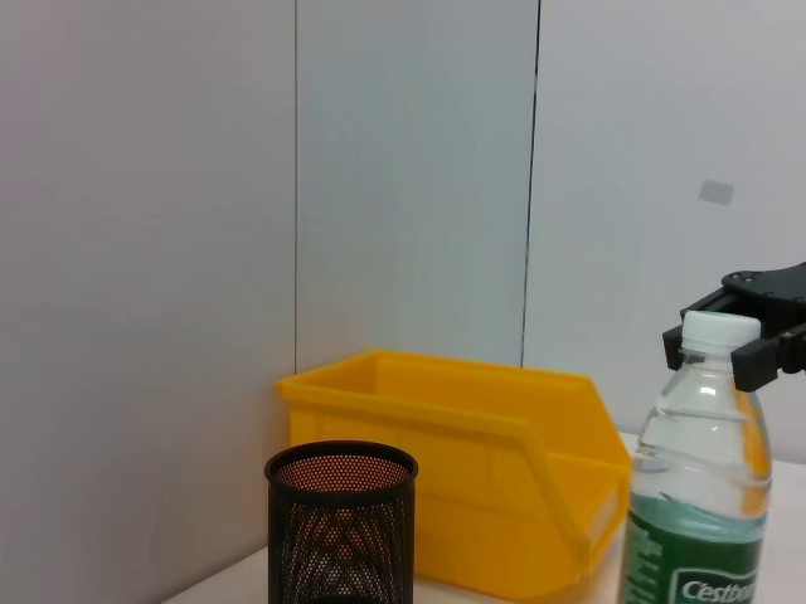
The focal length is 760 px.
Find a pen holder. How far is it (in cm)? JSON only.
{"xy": [340, 522], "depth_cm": 38.1}
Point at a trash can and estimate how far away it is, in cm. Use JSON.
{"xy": [480, 505], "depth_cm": 47.2}
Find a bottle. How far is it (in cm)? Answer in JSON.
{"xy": [699, 505], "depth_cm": 34.2}
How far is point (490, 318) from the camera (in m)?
0.84
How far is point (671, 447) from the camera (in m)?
0.35
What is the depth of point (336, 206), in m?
0.59
